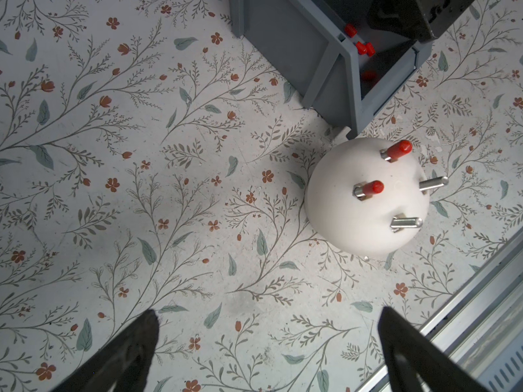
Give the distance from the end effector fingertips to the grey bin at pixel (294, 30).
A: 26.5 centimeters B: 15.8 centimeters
A
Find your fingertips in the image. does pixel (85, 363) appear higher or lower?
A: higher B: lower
B
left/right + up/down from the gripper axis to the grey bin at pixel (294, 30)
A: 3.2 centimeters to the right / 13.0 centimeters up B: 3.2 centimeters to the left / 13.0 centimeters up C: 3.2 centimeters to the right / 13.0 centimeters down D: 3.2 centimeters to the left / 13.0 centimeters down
A
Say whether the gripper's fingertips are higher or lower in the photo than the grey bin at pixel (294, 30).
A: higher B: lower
B
